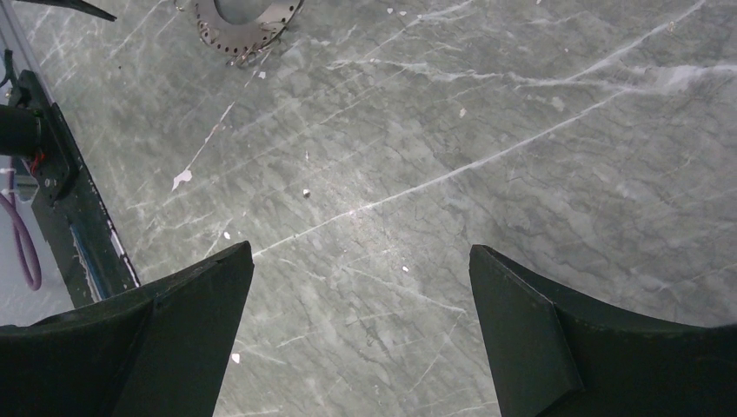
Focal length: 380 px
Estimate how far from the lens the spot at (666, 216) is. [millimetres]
188mm

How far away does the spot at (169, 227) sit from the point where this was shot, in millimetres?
372mm

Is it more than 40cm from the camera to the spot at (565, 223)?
Nope

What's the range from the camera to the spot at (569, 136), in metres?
0.209m

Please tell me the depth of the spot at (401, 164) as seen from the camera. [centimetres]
25.6cm

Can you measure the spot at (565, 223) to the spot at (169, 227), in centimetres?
35.0cm

